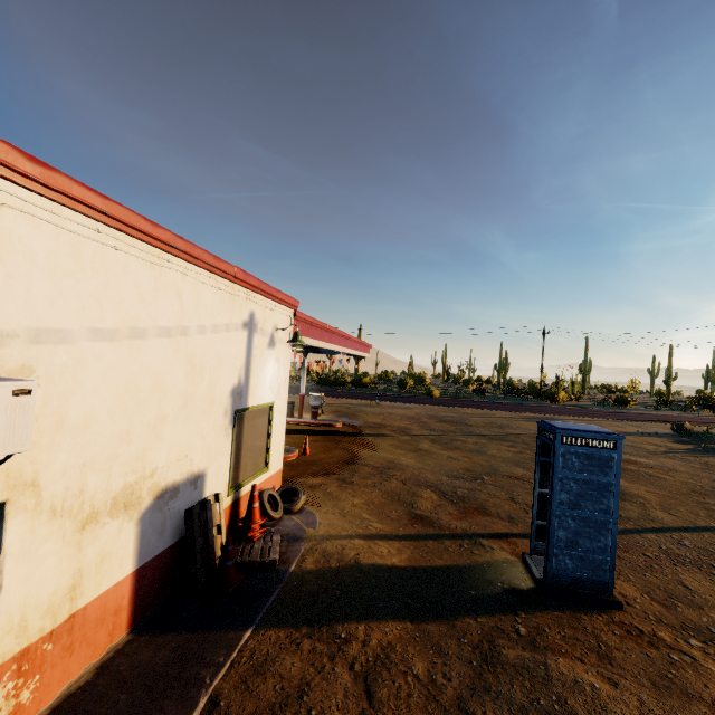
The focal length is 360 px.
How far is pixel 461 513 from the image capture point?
8.98 metres

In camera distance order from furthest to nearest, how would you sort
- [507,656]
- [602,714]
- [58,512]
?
[507,656]
[602,714]
[58,512]

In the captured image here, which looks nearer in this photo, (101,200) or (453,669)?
(101,200)

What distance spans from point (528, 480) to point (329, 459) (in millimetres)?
6856

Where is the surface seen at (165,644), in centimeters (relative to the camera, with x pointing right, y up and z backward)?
(-232, -347, -433)

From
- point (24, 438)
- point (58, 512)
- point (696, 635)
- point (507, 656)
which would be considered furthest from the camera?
point (696, 635)

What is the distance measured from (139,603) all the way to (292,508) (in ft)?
12.6

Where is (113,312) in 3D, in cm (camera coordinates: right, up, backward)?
(-266, 49, -389)

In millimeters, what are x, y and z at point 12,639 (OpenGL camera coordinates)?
(-3015, -2467, -3127)

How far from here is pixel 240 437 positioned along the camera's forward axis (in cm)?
698

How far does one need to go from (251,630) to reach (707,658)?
6020 mm

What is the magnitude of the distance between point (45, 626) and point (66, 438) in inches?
69.8

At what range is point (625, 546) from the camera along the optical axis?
7.67 metres

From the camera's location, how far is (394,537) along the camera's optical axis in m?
7.44

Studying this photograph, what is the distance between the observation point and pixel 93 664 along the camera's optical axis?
3.96 m

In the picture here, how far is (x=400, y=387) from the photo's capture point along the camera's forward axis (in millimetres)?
42000

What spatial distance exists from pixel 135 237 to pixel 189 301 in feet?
3.94

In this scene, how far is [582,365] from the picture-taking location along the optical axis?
180ft

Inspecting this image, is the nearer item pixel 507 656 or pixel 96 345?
pixel 96 345

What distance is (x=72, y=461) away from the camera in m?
3.55

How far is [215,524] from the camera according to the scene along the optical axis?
600cm

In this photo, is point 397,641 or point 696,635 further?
point 696,635

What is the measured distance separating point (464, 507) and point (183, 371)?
7737 millimetres
